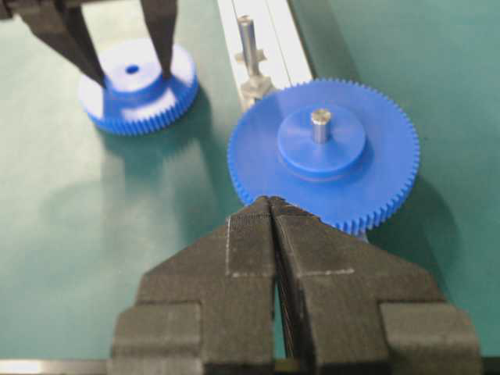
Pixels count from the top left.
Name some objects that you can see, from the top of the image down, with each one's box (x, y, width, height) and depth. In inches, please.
- metal shaft: [238, 16, 22, 61], 14.1 in
- metal shaft: [311, 109, 20, 35], 11.9 in

